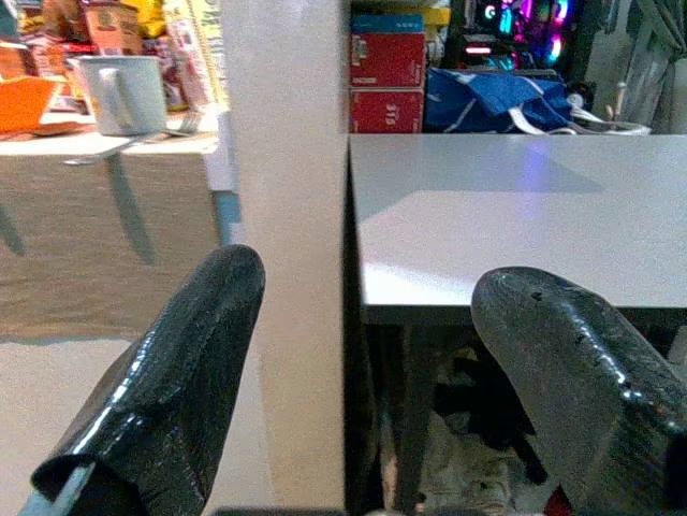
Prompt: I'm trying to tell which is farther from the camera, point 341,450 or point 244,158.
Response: Point 341,450, I'd say.

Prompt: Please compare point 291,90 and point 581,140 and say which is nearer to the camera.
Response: That would be point 291,90.

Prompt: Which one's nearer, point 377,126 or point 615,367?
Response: I'd say point 615,367.

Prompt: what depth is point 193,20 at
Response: Close to 64.8 cm.

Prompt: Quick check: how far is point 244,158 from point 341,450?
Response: That's roughly 37.7 cm.

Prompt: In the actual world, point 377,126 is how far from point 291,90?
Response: They're about 61.4 cm apart.

